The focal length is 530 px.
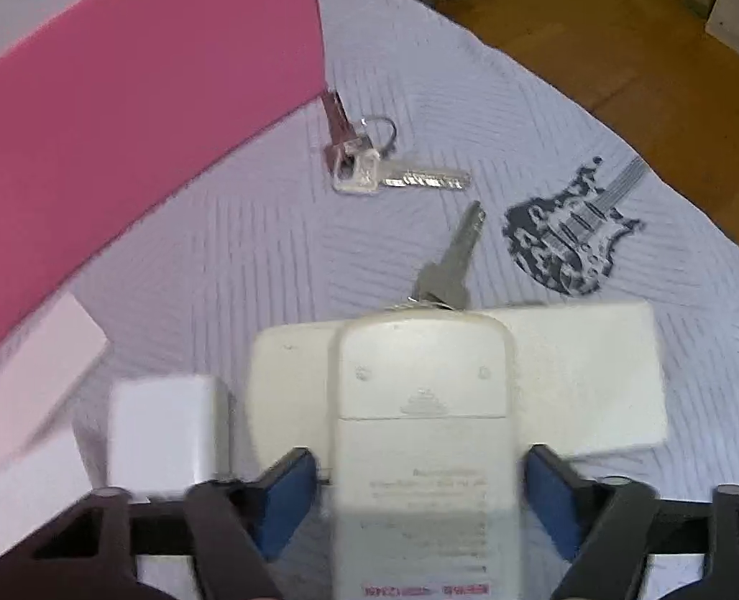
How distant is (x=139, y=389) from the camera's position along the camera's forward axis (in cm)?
16.6

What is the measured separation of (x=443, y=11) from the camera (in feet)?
4.893

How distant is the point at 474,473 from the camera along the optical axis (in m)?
0.125

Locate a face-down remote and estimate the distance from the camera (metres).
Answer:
(425, 434), 0.129 metres

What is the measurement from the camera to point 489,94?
0.835ft

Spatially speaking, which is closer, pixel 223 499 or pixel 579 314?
pixel 223 499

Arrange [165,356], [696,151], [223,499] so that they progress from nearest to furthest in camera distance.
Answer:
[223,499] < [165,356] < [696,151]

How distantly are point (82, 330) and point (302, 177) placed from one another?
11.8 cm

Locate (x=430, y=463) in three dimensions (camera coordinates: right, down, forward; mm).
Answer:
(15, 40, 126)

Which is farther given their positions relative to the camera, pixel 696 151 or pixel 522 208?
pixel 696 151

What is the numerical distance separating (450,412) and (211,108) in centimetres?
16.7

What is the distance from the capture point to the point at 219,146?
235 millimetres

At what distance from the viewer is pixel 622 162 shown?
0.758 feet

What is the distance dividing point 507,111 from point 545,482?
195 millimetres

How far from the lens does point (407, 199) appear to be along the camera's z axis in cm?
23.0

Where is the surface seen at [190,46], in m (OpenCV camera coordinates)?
(-0.071, -0.100, 0.185)

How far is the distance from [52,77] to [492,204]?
0.184 metres

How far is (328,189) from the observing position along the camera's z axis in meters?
0.235
